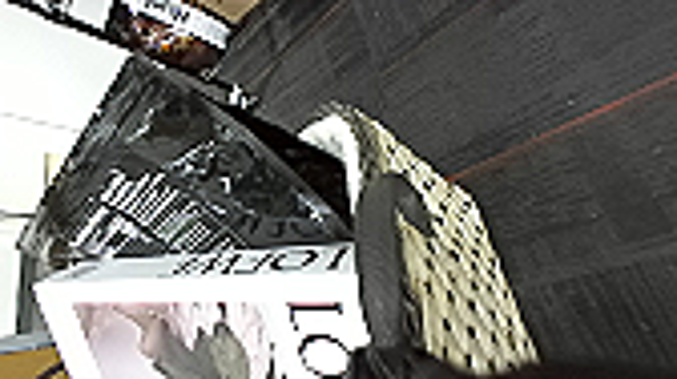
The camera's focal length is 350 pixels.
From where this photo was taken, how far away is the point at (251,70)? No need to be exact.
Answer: About 130 cm from the camera.
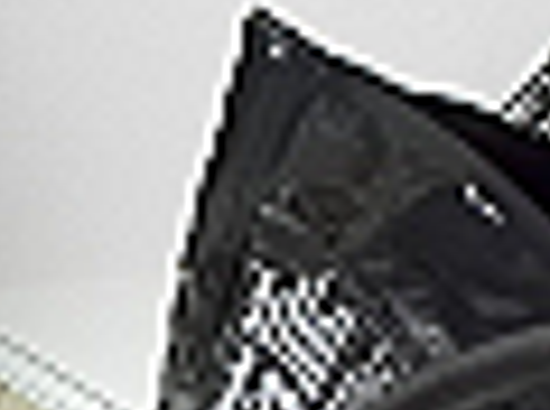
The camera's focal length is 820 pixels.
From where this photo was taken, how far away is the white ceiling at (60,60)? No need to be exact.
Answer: About 91 cm from the camera.
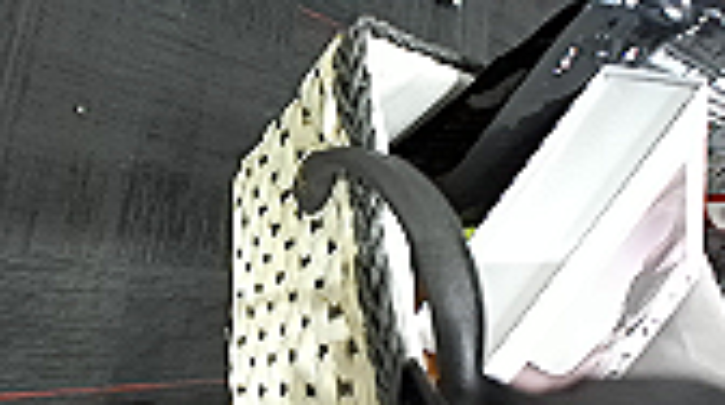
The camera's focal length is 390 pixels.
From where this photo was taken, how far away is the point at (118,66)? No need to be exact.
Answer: About 64 cm from the camera.
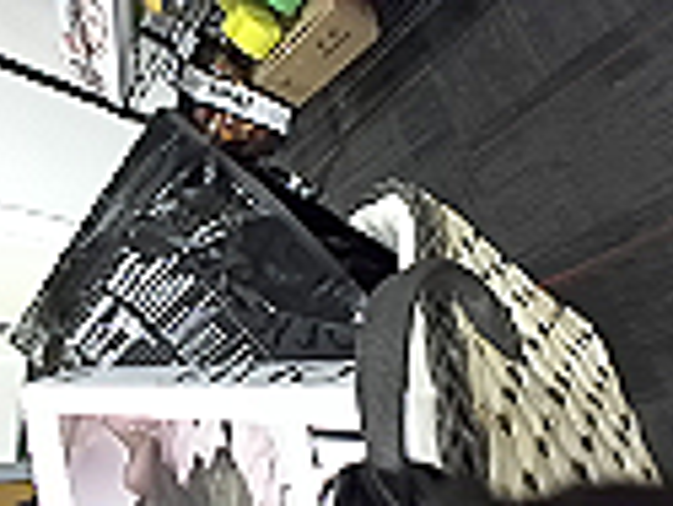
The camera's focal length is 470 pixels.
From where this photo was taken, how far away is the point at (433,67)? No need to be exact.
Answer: About 120 cm from the camera.
